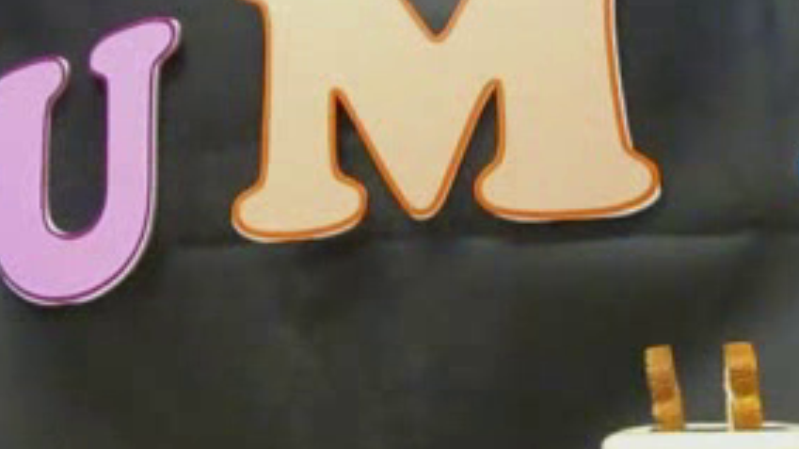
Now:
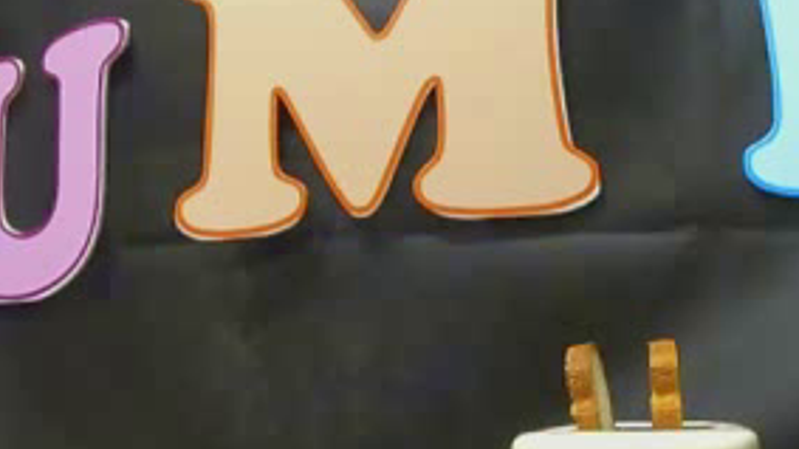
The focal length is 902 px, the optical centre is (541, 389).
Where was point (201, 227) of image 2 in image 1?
[259, 228]
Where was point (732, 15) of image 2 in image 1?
[787, 21]
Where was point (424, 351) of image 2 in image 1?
[484, 353]
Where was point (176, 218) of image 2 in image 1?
[232, 220]
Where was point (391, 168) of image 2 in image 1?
[451, 170]
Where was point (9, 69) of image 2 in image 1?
[53, 68]
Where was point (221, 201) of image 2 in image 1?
[279, 203]
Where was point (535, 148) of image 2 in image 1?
[595, 151]
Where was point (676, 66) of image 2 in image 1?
[732, 71]
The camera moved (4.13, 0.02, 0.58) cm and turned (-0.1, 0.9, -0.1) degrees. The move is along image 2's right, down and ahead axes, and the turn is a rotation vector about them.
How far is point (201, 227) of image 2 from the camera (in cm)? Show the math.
Same point in image 1: (259, 228)
Lens distortion: too large to triangulate
Depth: about 79.6 cm
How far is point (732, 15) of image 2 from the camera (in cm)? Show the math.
Same point in image 1: (787, 21)
Lens distortion: too large to triangulate
Depth: about 74.2 cm
